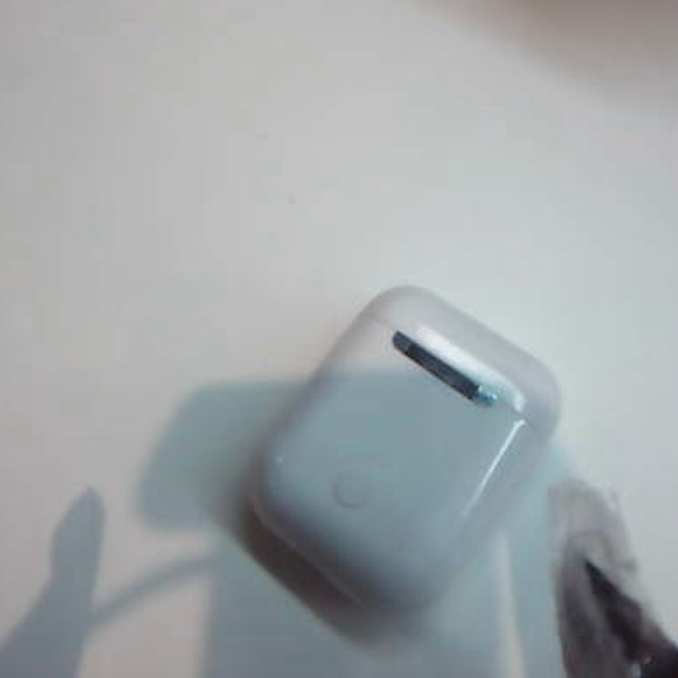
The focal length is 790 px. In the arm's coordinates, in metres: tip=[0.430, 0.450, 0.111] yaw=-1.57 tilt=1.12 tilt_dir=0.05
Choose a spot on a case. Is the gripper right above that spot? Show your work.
Case: pixel (406, 443)
Where the gripper would land: (306, 634)
Offset right in the picture ~ 0.020 m
Offset up in the picture ~ 0.028 m
Picture right, in the arm's axes = (cos(yaw), sin(yaw)) = (cos(-1.57), sin(-1.57)) = (0.001, -1.000)
Picture up, in the arm's axes = (-sin(yaw), cos(yaw)) = (1.000, 0.001)
Move = offset right * picture right + offset up * picture up = 0.020 * (0.001, -1.000) + 0.028 * (1.000, 0.001) = (0.028, -0.020) m
New position = tip + move = (0.430, 0.450) + (0.028, -0.020) = (0.458, 0.430) m
Length of the move = sqrt(0.028**2 + (-0.020)**2) = 0.034 m
Lined up (within 0.02 m)? 0.034 >= 0.02, so no
